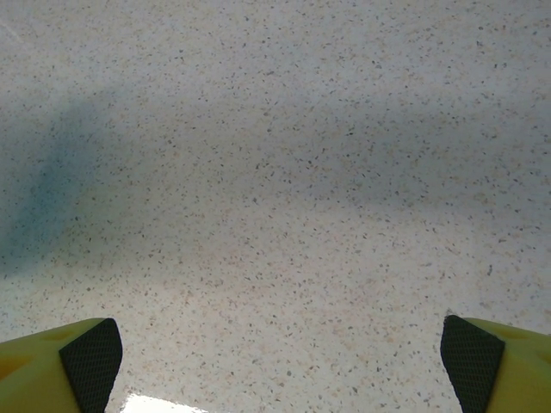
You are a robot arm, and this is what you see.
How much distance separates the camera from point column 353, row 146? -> 0.292 m
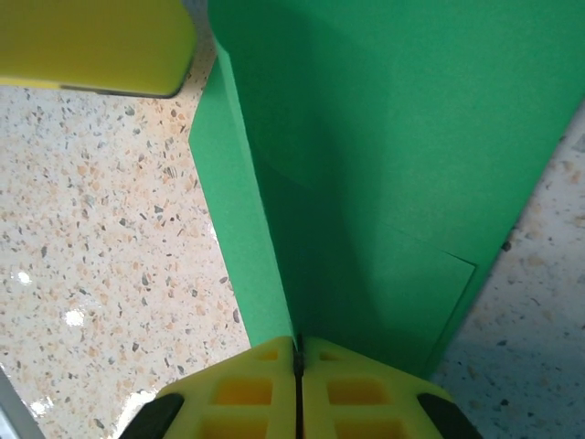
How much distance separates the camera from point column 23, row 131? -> 0.155 m
